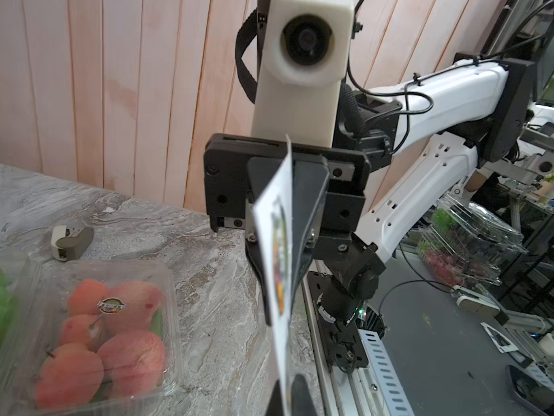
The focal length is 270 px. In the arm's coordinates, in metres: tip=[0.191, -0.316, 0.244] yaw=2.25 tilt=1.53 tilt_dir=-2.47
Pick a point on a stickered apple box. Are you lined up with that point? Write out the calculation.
Stickered apple box: pixel (105, 333)
Spot straight below the gripper: below the picture
Offset right in the picture ≈ -0.149 m
Offset up in the picture ≈ 0.142 m
Picture right, in the arm's axes = (cos(yaw), sin(yaw)) = (cos(2.25), sin(2.25)) = (-0.628, 0.778)
Picture up, in the arm's axes = (-sin(yaw), cos(yaw)) = (-0.778, -0.628)
Move = offset right * picture right + offset up * picture up = -0.149 * (-0.628, 0.778) + 0.142 * (-0.778, -0.628) = (-0.017, -0.205) m
Target = tip + move = (0.191, -0.316) + (-0.017, -0.205) = (0.174, -0.521) m
Distance to move = sqrt((-0.017)^2 + (-0.205)^2) = 0.206 m
Lined up (within 0.02 m)? 0.206 >= 0.02, so no
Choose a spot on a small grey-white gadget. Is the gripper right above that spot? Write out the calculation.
Small grey-white gadget: pixel (71, 240)
Spot straight below the gripper: below the picture
Offset right in the picture ≈ -0.279 m
Offset up in the picture ≈ 0.287 m
Picture right, in the arm's axes = (cos(yaw), sin(yaw)) = (cos(2.25), sin(2.25)) = (-0.628, 0.778)
Picture up, in the arm's axes = (-sin(yaw), cos(yaw)) = (-0.778, -0.628)
Move = offset right * picture right + offset up * picture up = -0.279 * (-0.628, 0.778) + 0.287 * (-0.778, -0.628) = (-0.048, -0.397) m
Target = tip + move = (0.191, -0.316) + (-0.048, -0.397) = (0.143, -0.713) m
Distance to move = sqrt((-0.048)^2 + (-0.397)^2) = 0.400 m
Lined up (within 0.02 m)? 0.400 >= 0.02, so no
